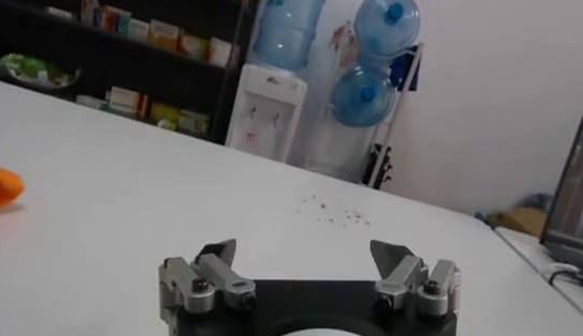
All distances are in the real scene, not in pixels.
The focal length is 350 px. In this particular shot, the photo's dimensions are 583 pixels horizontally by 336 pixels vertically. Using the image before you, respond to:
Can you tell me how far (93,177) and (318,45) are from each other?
63.13 inches

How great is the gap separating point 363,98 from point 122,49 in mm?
1289

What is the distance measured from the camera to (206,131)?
6.184ft

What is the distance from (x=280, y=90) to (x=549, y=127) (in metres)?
1.546

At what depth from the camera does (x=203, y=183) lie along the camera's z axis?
49.4 cm

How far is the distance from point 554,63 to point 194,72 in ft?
6.262

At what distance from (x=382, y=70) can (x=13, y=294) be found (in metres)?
1.613

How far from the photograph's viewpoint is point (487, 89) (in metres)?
1.892

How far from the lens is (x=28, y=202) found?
13.29 inches

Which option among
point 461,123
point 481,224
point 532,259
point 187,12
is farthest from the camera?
point 461,123

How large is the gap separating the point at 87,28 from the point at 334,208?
166.8cm

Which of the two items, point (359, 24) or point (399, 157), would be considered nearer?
point (359, 24)

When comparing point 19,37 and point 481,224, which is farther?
point 19,37

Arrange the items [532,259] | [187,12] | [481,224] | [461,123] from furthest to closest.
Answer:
[461,123], [187,12], [481,224], [532,259]

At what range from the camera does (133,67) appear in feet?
6.077

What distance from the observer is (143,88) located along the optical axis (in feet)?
6.179

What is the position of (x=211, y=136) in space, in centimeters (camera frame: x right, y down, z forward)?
(-39.1, -15.3, 169.9)

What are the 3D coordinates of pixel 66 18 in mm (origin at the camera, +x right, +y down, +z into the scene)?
(-1076, -714, 1642)

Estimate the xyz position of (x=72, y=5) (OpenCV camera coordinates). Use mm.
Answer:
(-1137, -838, 1776)

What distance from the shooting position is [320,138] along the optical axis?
6.574ft

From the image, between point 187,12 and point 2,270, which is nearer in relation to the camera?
point 2,270

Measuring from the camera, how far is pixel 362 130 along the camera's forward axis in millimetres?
1981

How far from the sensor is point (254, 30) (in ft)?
5.709
